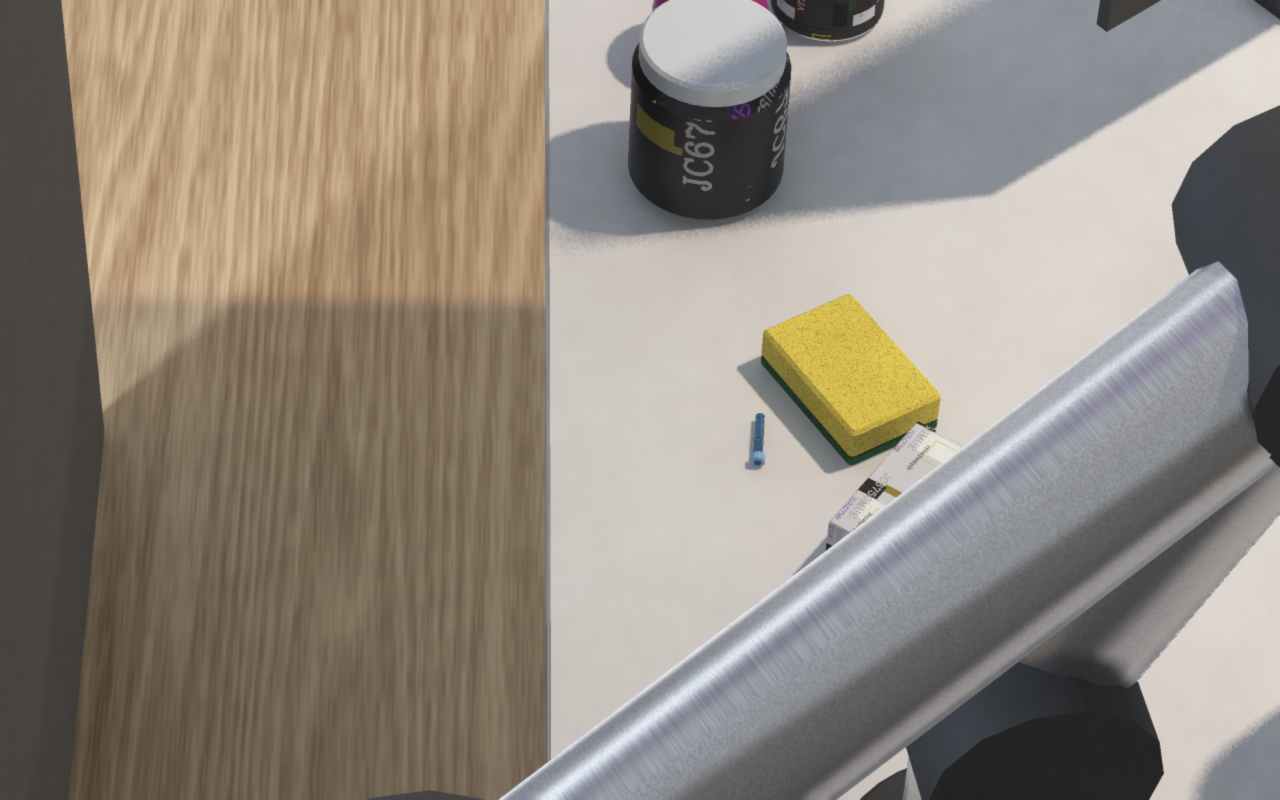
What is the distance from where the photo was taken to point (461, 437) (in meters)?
3.035

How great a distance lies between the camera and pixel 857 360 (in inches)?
82.52

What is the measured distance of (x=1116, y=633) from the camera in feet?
5.523

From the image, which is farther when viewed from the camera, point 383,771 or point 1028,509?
point 383,771

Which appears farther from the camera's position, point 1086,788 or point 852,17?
point 852,17

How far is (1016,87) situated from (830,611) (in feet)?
2.516

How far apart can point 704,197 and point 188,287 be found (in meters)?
1.031

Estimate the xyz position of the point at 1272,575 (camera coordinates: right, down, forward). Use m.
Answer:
(0.324, 0.090, 2.039)

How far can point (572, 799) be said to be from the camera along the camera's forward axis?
1.575 metres

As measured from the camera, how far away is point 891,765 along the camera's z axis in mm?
1949

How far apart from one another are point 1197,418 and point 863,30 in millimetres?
770

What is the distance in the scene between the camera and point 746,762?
1565 mm

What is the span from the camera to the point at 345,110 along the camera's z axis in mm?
3275

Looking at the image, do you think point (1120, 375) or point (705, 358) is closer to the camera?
point (1120, 375)

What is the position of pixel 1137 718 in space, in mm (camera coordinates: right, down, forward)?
(213, 137, 1707)

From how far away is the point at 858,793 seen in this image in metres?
1.936

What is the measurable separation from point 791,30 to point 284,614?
795mm

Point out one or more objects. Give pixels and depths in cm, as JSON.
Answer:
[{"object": "bolt", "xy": [758, 442], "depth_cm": 208.1}]
